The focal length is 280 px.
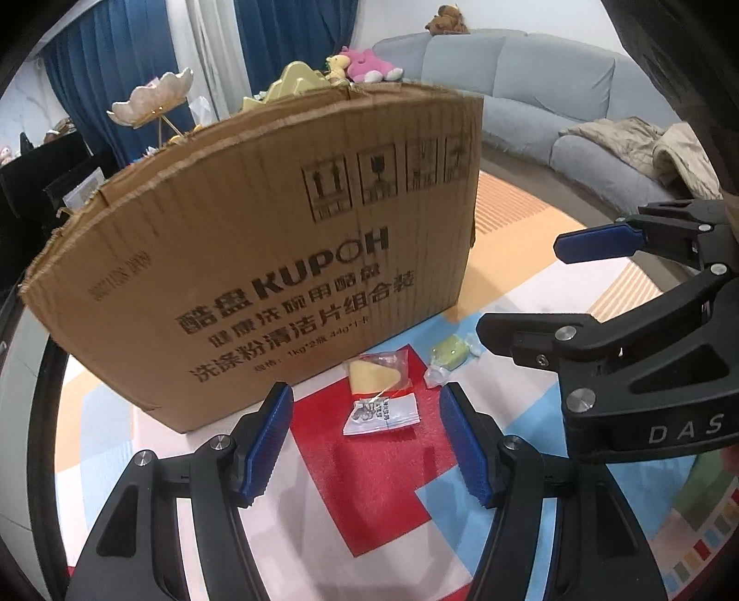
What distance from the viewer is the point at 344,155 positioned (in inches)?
3.61

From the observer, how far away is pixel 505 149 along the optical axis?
0.76 m

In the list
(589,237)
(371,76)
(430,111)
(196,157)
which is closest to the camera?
(196,157)

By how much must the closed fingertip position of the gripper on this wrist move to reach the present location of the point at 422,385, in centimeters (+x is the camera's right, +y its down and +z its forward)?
(3.6, 1.0, 4.4)

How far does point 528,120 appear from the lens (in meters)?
0.64

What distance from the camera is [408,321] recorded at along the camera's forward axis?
192 millimetres

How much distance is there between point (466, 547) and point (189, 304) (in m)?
0.18

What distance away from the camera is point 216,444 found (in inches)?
2.88

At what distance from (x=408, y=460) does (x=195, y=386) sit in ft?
0.42

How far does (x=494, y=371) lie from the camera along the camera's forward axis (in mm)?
173

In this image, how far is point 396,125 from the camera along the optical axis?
9.1 cm

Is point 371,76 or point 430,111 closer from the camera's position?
point 430,111

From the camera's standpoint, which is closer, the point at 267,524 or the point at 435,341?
the point at 267,524

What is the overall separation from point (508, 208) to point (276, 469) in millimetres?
356

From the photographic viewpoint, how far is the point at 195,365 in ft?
0.41

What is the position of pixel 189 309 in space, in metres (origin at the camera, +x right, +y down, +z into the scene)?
(-0.075, -0.002, 0.103)

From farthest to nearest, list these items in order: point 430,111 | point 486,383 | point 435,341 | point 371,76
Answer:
point 371,76
point 435,341
point 486,383
point 430,111

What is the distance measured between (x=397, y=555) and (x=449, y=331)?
152 mm

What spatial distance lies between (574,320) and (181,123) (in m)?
2.69

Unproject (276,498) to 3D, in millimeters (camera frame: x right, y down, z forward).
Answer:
(-53, 108, 136)

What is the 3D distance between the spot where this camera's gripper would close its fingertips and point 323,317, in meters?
0.04

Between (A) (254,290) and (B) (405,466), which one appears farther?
(B) (405,466)

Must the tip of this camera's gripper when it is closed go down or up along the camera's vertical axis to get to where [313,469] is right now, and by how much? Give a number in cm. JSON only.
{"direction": "down", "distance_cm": 5.6}

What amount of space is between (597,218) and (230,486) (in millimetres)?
974

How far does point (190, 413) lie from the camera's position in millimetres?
148

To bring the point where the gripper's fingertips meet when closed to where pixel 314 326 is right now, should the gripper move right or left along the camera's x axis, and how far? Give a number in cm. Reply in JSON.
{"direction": "left", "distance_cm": 2.7}

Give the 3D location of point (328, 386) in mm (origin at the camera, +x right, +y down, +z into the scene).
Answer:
(-25, 47, 182)
